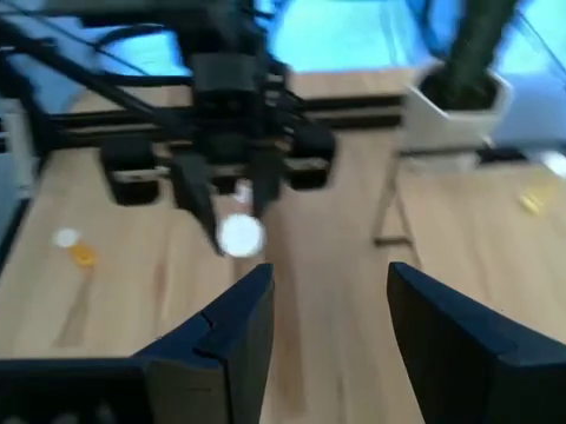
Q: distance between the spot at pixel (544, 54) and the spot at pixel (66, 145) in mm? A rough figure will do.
2674
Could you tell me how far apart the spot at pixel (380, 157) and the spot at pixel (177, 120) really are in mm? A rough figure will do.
351
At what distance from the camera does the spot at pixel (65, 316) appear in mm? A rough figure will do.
498
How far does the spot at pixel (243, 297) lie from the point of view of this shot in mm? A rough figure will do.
82
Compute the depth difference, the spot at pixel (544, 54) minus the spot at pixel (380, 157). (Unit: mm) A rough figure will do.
1613
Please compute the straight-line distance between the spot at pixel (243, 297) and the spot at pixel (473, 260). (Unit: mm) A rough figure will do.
340
